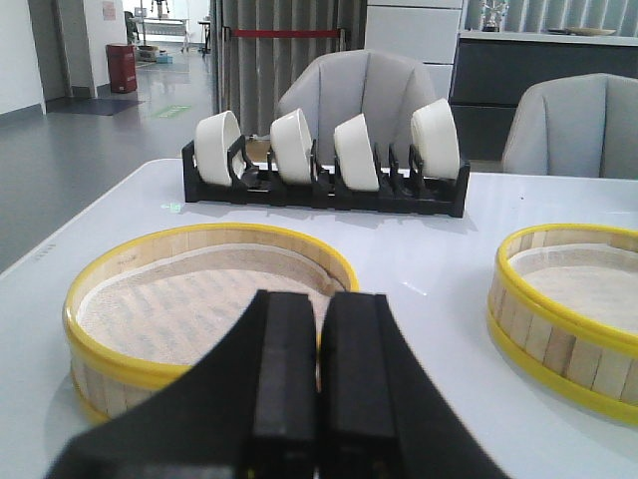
Quick one: depth of point (x=547, y=408), in mm? Tell me briefly.
Estimated at 360 millimetres.
120 millimetres — is point (x=358, y=456) closer than that to the camera? True or false?
true
Camera distance of point (x=324, y=457), in mm? Answer in a sentence.
It's roughly 74 millimetres from the lens.
From point (x=151, y=303), how far is point (x=606, y=100), in mm? Tell me briefly.
About 1047 millimetres.
What's the distance from my viewpoint to point (x=606, y=100), in mm? Answer in a sentence.
The depth is 1060 millimetres.
How far back is point (x=151, y=303) relative to point (x=463, y=449), as seen by the camera, in mm? Answer in a sentence.
Depth difference is 350 millimetres.
How far away does point (x=395, y=197) sit from the point where this was shot, in mm? Answer in a sentence.
The camera is 701 millimetres from point (x=395, y=197).
